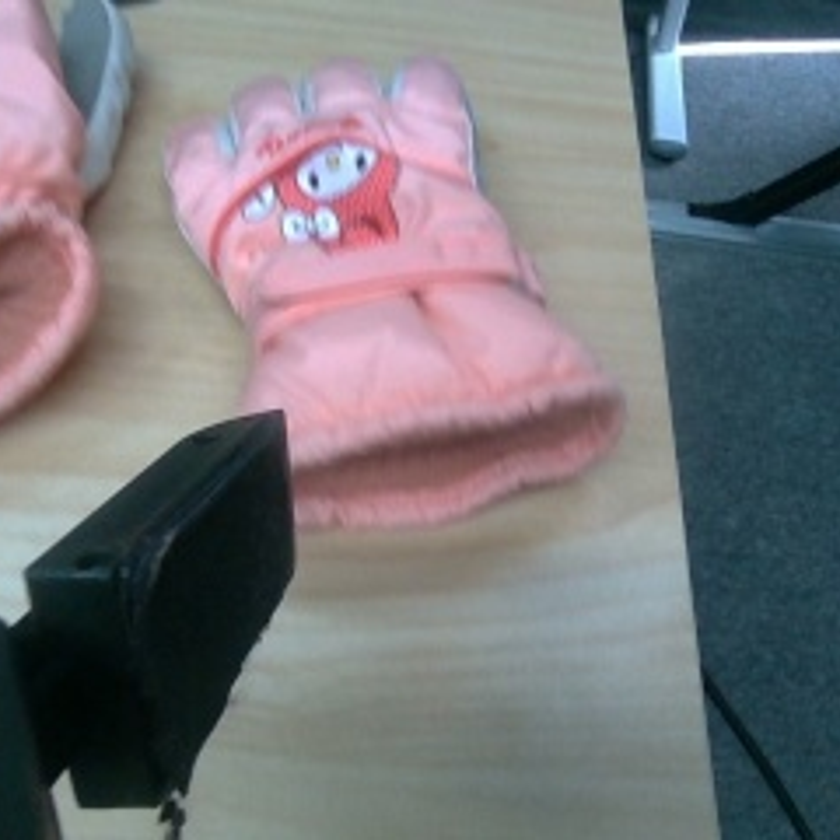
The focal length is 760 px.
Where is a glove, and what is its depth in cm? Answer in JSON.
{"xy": [453, 404], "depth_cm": 17.1}
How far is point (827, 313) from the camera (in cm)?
118.6
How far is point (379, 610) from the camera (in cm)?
19.1
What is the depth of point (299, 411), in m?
0.169
